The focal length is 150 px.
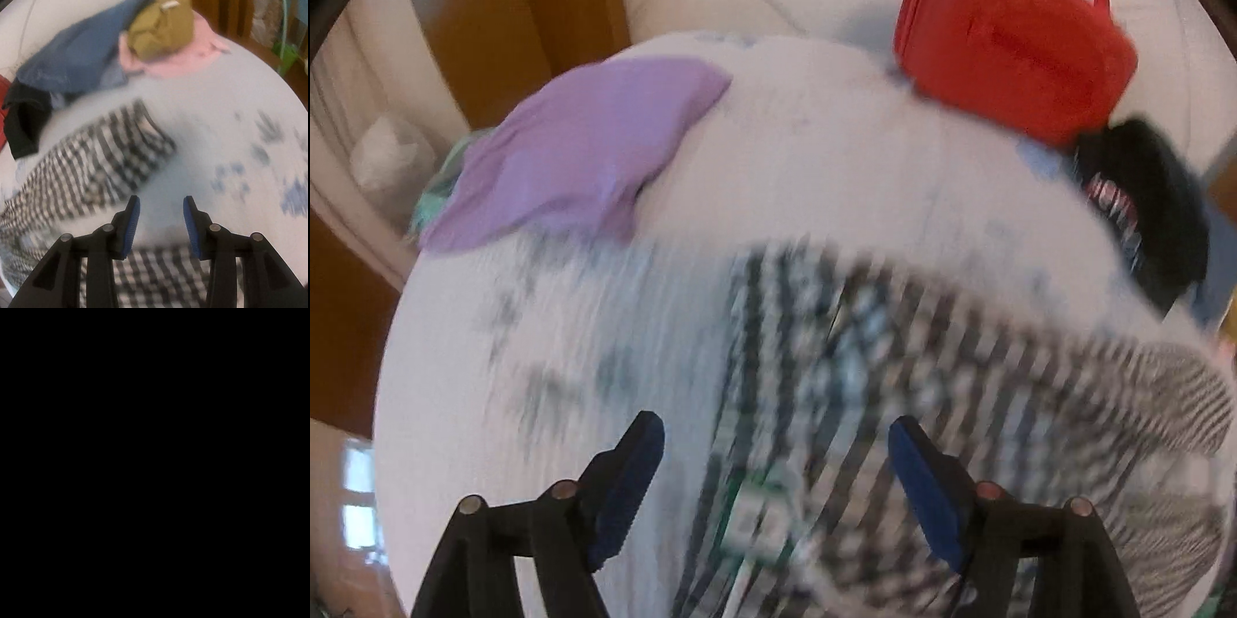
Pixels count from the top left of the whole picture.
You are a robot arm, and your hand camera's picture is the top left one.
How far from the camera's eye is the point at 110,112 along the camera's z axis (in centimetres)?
25.3

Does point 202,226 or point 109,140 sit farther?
point 109,140

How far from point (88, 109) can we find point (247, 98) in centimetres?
30.8

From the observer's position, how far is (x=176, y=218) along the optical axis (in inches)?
6.79

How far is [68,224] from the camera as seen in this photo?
201 mm

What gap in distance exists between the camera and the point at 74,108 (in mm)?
287

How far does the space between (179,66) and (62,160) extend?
28.8 centimetres

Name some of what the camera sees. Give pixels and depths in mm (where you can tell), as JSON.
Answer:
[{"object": "tan bag", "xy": [162, 28]}, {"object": "checked shirt", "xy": [98, 161], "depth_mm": 225}, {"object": "table", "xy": [212, 95], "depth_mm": 221}]

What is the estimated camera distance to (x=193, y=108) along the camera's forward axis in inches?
8.63

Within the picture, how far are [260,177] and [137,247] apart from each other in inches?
7.79

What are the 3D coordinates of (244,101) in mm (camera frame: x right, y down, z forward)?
(154, -93, 204)

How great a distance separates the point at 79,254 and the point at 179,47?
0.329m

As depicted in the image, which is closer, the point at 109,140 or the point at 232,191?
the point at 232,191

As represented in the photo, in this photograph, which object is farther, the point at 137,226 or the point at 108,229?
the point at 137,226

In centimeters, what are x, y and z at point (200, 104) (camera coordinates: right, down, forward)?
(7.4, -8.0, 21.9)

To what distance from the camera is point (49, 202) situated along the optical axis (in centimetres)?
22.4

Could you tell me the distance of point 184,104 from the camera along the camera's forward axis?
0.225 meters

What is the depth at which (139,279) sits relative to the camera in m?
0.152
